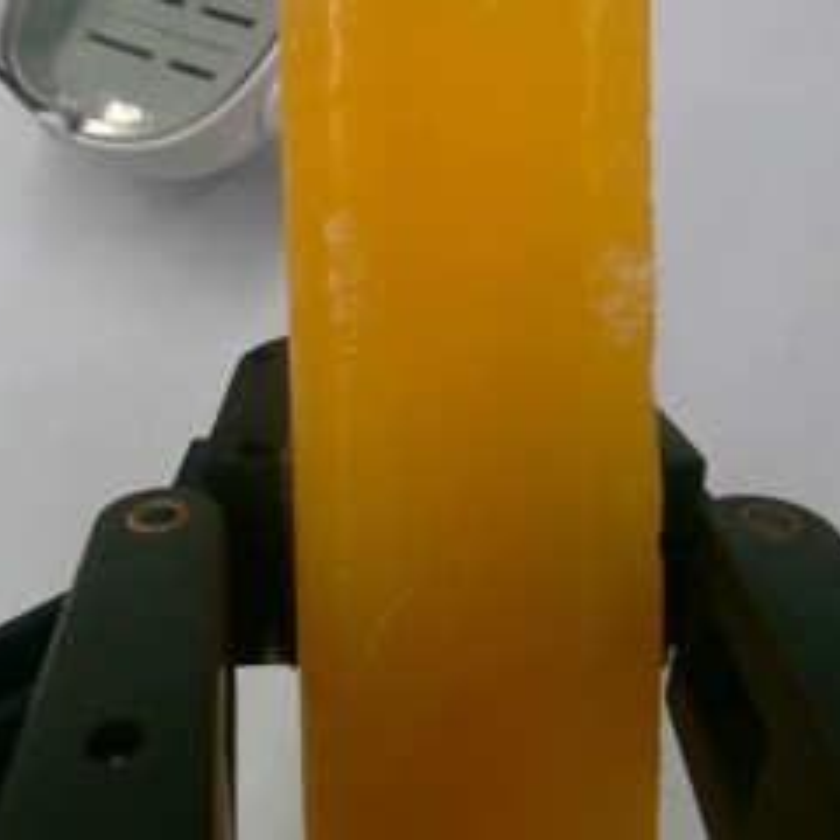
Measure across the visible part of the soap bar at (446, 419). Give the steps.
Actual span ≈ 3.5 cm
Edges: (294, 423), (651, 414)
Span in the image = √((651 − 294)² + (423 − 414)²) = 357 px
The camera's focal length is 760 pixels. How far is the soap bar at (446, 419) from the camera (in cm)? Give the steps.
Distance from the camera = focal length × actual span ÷ span in the image = 760 × 3.5 ÷ 357 = 7.5 cm
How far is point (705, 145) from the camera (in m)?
0.220
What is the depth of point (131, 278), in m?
0.227
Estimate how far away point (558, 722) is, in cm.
7.4
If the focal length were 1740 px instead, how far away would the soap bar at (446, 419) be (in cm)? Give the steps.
Distance from the camera = focal length × actual span ÷ span in the image = 1740 × 3.5 ÷ 357 = 17.1 cm
